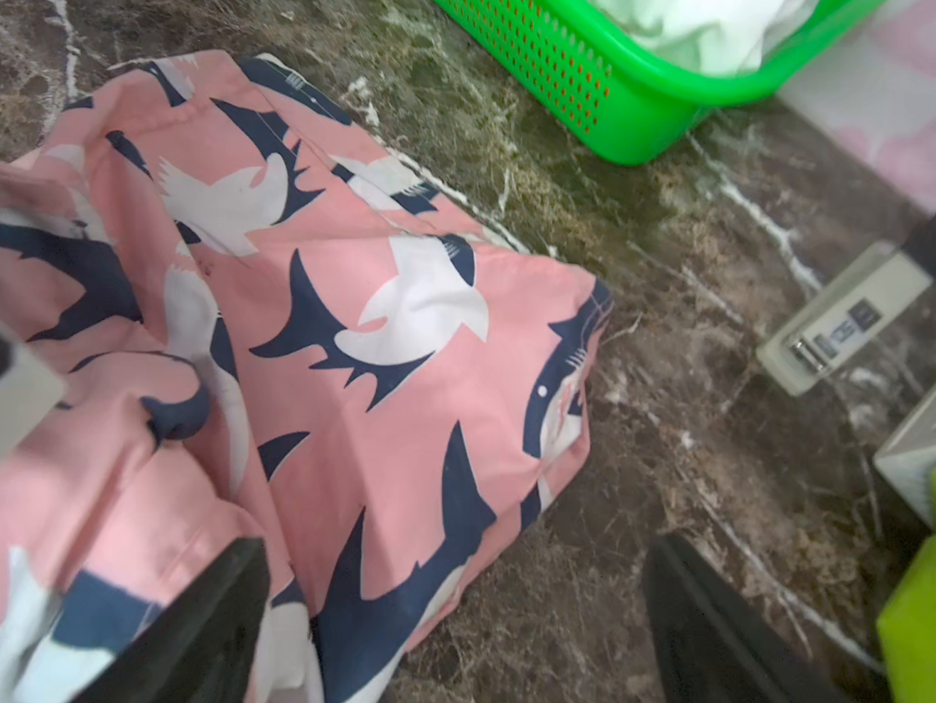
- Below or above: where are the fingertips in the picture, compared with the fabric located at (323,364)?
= below
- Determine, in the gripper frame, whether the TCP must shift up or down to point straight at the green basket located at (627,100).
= up
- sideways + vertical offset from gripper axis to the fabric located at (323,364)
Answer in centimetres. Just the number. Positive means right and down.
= (-6.6, 5.1)
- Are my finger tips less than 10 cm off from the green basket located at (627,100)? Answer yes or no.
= no
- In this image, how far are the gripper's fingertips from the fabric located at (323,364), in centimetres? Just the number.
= 16.3
